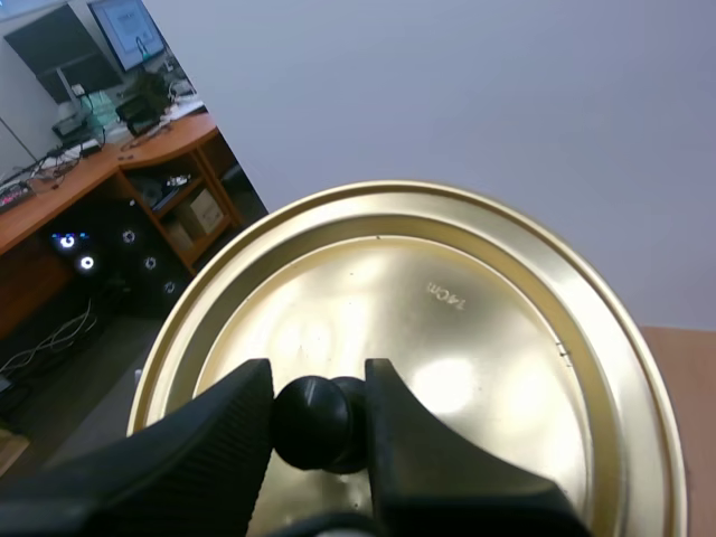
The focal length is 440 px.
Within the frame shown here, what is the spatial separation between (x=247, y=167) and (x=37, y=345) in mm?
2496

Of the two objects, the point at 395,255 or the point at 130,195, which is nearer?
the point at 395,255

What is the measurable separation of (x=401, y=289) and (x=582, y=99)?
28.0cm

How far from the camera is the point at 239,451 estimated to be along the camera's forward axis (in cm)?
9.3

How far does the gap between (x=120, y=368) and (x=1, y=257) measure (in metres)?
0.773

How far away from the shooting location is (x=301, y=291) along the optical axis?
16.9 cm

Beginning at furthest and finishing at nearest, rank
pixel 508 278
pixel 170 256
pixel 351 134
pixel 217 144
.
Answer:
pixel 217 144
pixel 170 256
pixel 351 134
pixel 508 278

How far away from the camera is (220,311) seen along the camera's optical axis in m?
0.172

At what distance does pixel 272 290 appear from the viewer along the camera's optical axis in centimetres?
17.3

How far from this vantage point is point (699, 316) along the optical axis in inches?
17.60

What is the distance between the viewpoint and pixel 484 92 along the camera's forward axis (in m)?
0.366

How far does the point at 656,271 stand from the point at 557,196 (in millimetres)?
130

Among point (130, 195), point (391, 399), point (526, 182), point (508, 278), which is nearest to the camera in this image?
point (391, 399)

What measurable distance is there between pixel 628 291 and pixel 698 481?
18.3 centimetres

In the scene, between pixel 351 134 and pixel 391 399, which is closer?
pixel 391 399

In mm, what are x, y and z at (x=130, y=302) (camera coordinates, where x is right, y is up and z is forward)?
(-1314, -196, 2413)

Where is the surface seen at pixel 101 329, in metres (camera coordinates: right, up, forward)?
(-1.496, -0.351, 2.439)

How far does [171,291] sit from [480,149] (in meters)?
2.166

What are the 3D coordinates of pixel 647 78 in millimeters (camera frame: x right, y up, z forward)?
(207, 139, 316)

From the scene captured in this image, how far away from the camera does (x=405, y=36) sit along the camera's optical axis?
0.354m

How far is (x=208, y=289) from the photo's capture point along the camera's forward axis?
0.174 metres

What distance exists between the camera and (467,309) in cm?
14.8

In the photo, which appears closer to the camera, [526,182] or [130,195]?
[526,182]
